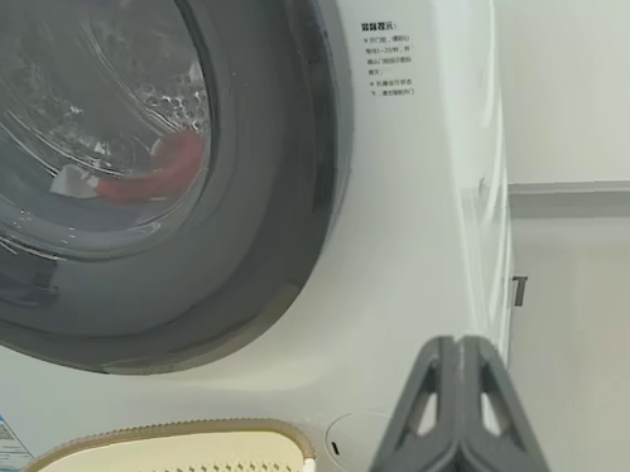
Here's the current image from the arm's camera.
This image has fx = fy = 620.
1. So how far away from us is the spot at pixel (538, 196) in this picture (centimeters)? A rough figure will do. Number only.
113
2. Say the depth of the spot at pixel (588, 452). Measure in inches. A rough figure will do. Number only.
24
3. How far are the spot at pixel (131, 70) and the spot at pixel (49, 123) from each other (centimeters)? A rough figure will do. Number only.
10
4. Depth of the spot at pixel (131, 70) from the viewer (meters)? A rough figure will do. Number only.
0.54
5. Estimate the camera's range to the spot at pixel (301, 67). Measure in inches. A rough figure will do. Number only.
15
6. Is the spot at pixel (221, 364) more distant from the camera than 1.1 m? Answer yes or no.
no
